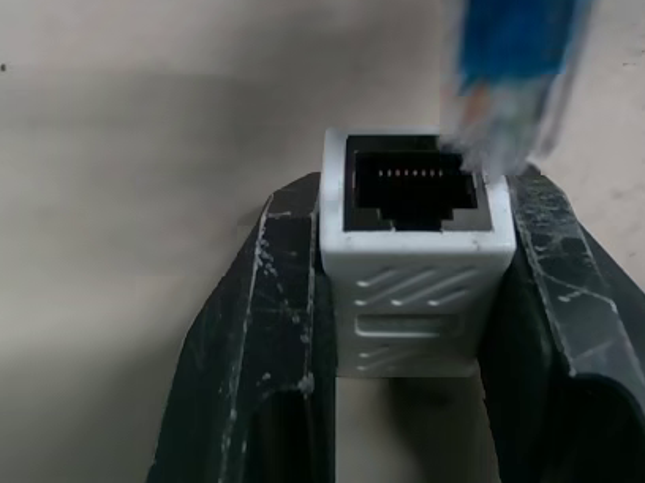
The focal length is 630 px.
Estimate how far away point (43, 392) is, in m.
0.079
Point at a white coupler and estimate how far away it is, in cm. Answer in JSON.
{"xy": [413, 245], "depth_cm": 6.9}
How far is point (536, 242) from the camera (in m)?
0.070
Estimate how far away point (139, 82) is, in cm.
11.4
